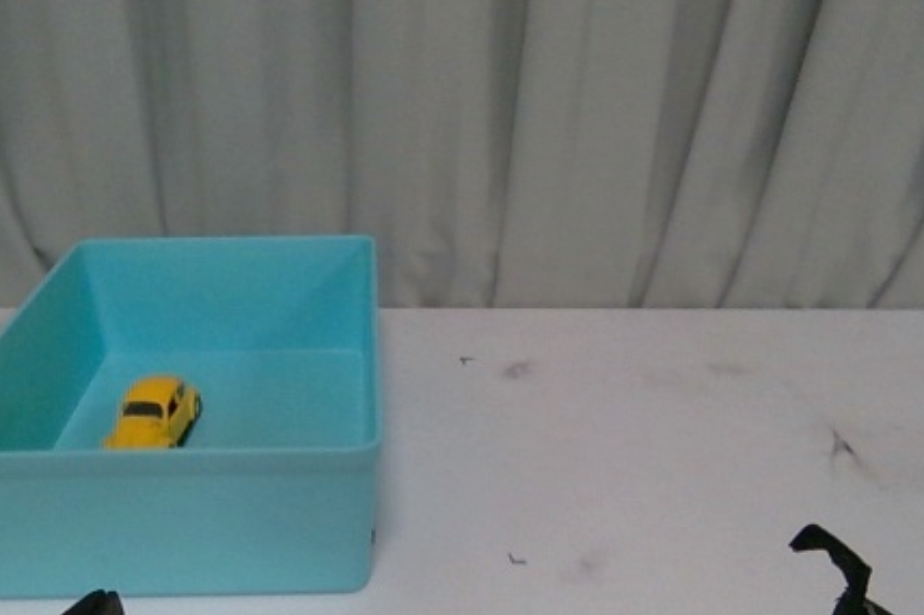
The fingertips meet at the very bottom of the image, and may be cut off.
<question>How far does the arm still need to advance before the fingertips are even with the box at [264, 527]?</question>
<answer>28.3 centimetres</answer>
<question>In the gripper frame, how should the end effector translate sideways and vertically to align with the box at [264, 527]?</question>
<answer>Left: 6.9 centimetres; down: 20.6 centimetres</answer>
